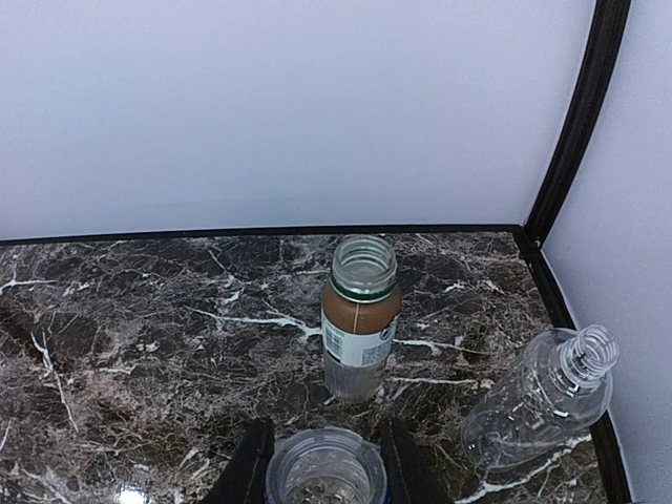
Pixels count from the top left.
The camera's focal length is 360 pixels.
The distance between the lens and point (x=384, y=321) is 8.4 in.
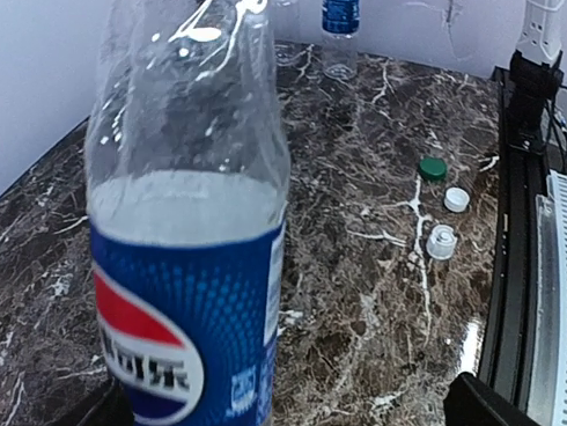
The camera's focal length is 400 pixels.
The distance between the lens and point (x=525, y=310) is 14.5 in.
